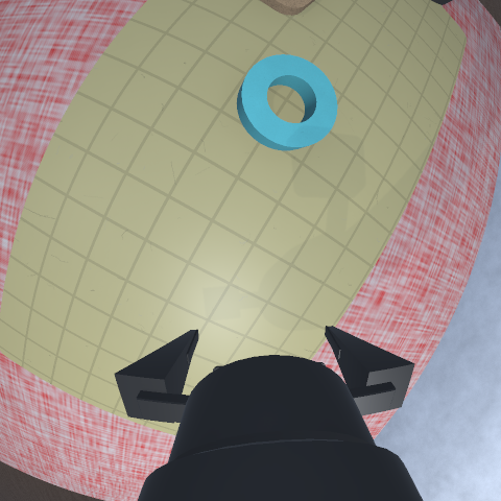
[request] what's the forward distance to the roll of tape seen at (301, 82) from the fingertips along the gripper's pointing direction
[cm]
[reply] About 1.6 centimeters.
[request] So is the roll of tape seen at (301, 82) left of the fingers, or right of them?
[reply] Right.
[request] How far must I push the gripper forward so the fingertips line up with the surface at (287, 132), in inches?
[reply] About 0.4 inches.
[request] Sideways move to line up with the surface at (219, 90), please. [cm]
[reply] Left by 2.7 centimeters.
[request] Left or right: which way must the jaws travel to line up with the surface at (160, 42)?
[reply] Left.
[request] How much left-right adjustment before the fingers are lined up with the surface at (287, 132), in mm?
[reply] Right by 14 millimeters.
